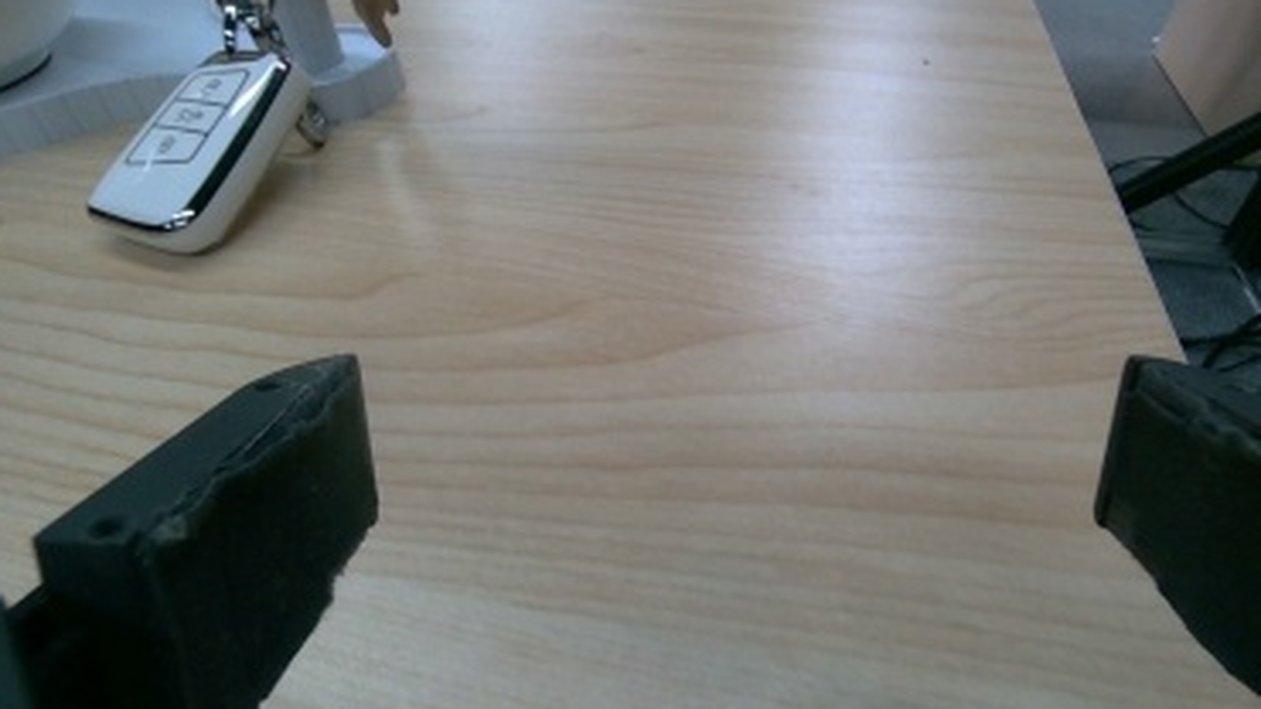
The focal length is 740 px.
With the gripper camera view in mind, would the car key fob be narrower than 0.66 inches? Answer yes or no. no
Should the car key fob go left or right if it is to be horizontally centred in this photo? right
